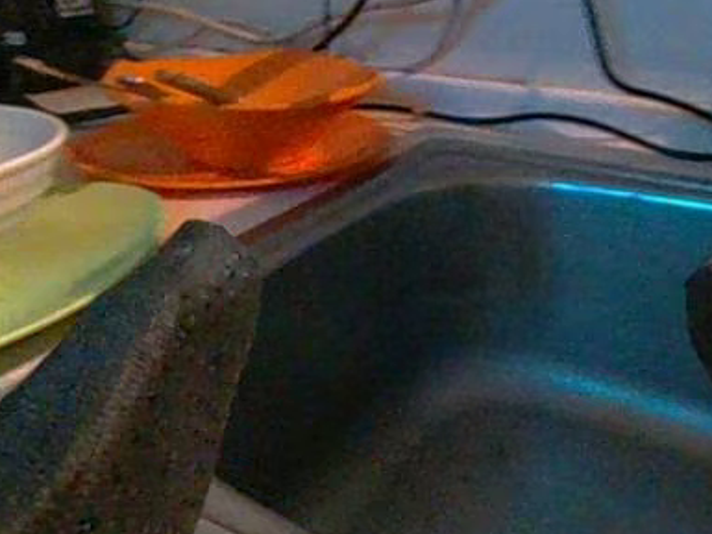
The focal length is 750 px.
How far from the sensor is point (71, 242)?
375 millimetres

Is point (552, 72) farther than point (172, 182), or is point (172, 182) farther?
point (552, 72)

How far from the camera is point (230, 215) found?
0.442m

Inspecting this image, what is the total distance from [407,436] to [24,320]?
0.262 m

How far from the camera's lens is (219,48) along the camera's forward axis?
712 millimetres

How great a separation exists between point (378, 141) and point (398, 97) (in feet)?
0.452

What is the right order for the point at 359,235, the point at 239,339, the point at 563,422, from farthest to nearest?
the point at 563,422 → the point at 359,235 → the point at 239,339

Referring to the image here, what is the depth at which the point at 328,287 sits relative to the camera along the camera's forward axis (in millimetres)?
423

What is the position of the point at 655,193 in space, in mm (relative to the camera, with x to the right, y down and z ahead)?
(189, -46, 452)

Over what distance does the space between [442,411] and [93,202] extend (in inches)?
10.14

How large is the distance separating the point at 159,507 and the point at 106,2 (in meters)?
0.795

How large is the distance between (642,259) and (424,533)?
0.215m

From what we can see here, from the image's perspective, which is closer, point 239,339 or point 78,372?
point 78,372

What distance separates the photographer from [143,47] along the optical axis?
2.513 feet

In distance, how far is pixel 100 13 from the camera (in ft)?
2.507

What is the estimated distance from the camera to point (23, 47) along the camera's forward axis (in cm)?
71.4

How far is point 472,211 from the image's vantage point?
19.36 inches

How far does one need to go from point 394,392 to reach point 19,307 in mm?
244

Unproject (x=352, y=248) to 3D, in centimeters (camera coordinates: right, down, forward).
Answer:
(-0.2, -1.1, 43.8)

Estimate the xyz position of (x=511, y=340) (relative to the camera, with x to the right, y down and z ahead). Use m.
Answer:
(0.109, 0.052, 0.520)

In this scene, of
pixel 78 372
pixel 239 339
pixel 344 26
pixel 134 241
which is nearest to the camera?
pixel 78 372

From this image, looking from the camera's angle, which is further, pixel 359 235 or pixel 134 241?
pixel 359 235

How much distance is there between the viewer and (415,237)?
47.7 centimetres
